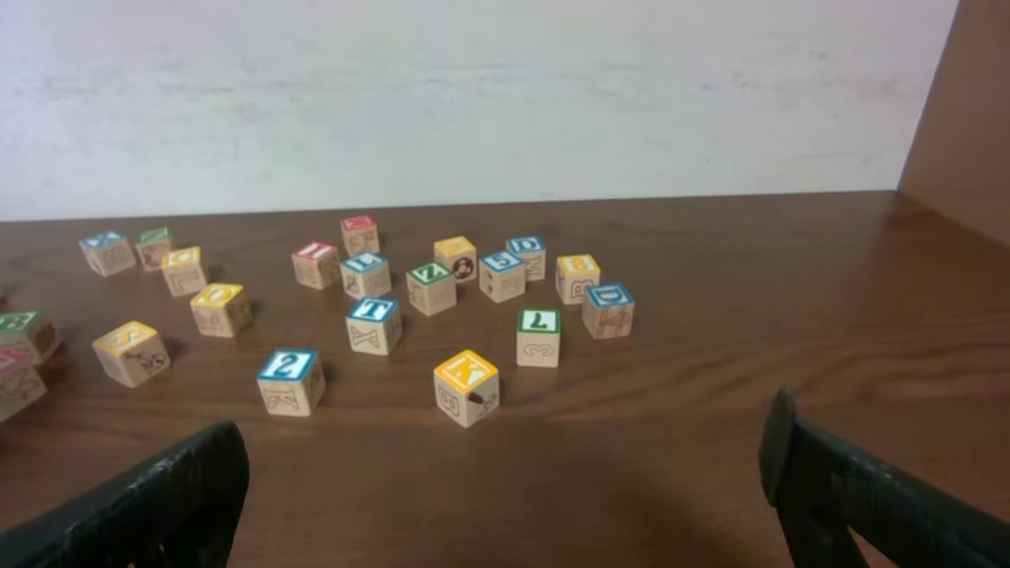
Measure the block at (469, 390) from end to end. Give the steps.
Actual size ≈ 4.1 cm
Edges: (449, 360), (486, 415)
Size in the image = sqrt((486 - 449)^2 + (415 - 360)^2) = 66 px
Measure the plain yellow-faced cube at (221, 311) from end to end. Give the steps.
Actual size ≈ 4.0 cm
Edges: (221, 284), (221, 336)
Size in the image = 336 - 284 = 52 px
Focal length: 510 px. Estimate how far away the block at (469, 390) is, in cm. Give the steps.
Distance from the camera = focal length * actual size / size in the image = 510 * 4.1 / 66 = 31.7 cm
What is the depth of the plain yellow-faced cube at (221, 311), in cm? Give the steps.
Distance from the camera = focal length * actual size / size in the image = 510 * 4.0 / 52 = 39.2 cm
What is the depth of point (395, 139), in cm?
57.7
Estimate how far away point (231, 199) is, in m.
0.60
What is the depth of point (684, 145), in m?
0.60
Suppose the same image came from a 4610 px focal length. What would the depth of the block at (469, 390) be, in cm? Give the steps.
Distance from the camera = focal length * actual size / size in the image = 4610 * 4.1 / 66 = 286.4 cm
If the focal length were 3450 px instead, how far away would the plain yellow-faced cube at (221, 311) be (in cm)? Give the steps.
Distance from the camera = focal length * actual size / size in the image = 3450 * 4.0 / 52 = 265.4 cm
